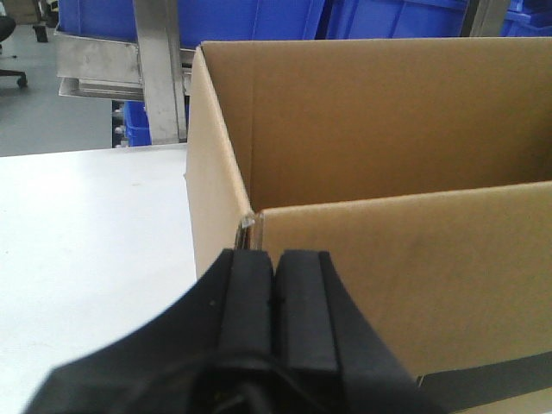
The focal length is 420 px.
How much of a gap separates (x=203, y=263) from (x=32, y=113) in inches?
113.48

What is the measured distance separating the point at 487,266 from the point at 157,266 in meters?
0.392

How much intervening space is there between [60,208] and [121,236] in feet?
0.364

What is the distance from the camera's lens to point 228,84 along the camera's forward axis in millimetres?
372

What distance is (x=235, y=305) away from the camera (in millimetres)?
85

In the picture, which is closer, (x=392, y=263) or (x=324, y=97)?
(x=392, y=263)

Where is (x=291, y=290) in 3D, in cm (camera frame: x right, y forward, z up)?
(0.5, 9.1, -2.2)

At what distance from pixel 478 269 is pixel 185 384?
175 mm

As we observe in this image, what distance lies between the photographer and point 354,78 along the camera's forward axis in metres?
0.396

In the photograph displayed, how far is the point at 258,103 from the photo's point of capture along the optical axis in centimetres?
39.3

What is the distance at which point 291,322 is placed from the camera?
8.1cm

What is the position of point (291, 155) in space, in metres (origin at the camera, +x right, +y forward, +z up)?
(0.027, 0.441, 0.033)

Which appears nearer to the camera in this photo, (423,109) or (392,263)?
(392,263)

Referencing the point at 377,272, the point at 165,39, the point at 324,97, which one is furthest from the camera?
the point at 165,39

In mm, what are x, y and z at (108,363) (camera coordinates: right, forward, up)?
(-23, 62, -26)

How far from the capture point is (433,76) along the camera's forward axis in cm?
41.3

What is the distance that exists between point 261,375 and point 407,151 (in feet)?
1.423

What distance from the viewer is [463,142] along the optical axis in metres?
0.477

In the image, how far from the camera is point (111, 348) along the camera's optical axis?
0.068 meters

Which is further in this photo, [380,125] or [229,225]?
[380,125]

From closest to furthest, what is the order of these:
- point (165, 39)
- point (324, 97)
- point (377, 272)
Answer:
point (377, 272) < point (324, 97) < point (165, 39)

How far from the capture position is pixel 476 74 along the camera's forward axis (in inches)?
16.73

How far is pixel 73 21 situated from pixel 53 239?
0.350 meters
